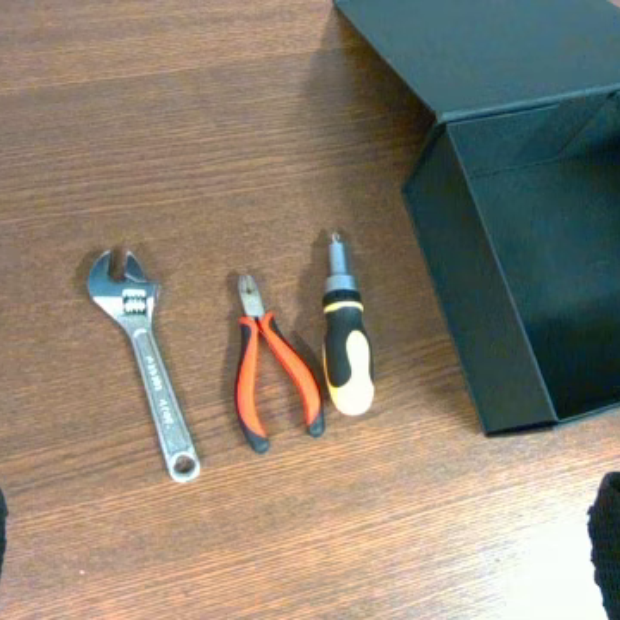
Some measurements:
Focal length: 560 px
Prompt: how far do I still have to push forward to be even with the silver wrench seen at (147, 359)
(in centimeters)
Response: 22.2 cm.

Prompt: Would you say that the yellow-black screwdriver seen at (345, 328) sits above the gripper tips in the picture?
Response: Yes.

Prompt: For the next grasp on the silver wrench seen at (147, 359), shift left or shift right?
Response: Left.

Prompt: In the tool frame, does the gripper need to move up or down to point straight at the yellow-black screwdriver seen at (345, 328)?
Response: Down.

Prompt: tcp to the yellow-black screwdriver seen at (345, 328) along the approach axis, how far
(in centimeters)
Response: 23.0 cm.

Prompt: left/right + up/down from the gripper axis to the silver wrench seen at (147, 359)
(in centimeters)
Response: 10.0 cm to the left, then 10.4 cm down.

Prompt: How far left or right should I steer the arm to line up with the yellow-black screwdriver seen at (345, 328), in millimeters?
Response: 21 mm to the right.

